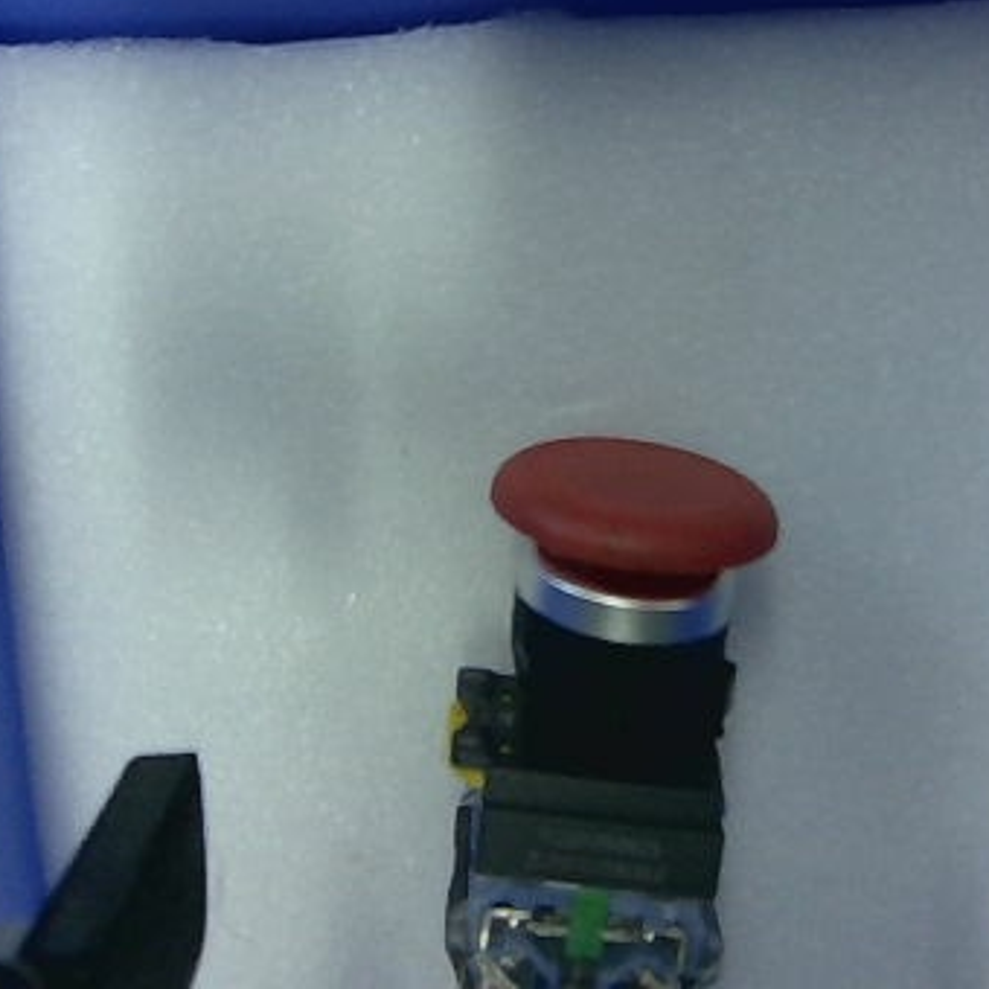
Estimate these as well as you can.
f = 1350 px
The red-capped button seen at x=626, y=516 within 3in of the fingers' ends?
Yes
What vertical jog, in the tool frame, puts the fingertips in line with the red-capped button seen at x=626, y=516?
Up by 1.2in
